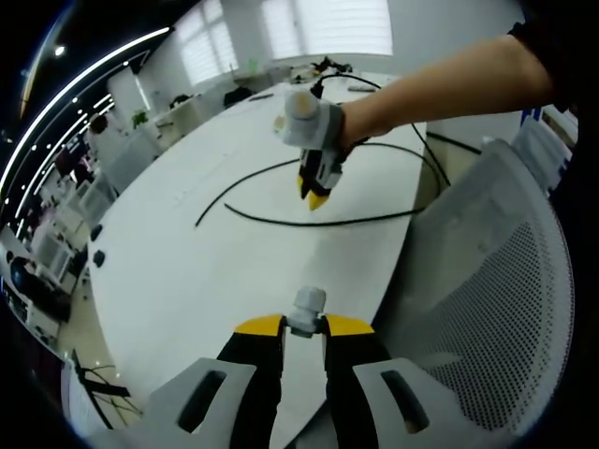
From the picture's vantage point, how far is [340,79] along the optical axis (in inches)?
45.38

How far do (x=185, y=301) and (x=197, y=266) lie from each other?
78 mm

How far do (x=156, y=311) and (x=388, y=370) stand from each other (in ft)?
1.43

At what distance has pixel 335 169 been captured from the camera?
265mm

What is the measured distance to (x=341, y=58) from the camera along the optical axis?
1.58 metres

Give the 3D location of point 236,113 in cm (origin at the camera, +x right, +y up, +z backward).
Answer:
(-38.0, 64.1, -95.6)

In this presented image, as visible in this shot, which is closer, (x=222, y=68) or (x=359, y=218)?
(x=359, y=218)

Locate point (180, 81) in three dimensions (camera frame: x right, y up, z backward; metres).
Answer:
(-2.447, 2.877, -2.588)

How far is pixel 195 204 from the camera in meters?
0.48

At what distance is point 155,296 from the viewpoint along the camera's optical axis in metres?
0.32

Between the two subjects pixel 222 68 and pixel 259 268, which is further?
pixel 222 68

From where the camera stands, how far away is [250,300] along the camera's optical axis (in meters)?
0.30

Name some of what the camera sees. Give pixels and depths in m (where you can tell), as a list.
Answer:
- tabletop [186, 281]: 0.338 m
- pale cable gland [307, 308]

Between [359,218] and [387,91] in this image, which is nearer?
[387,91]

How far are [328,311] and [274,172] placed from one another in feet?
1.20

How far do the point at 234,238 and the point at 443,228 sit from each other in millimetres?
375

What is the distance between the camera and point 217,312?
0.958ft

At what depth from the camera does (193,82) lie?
8.347 feet
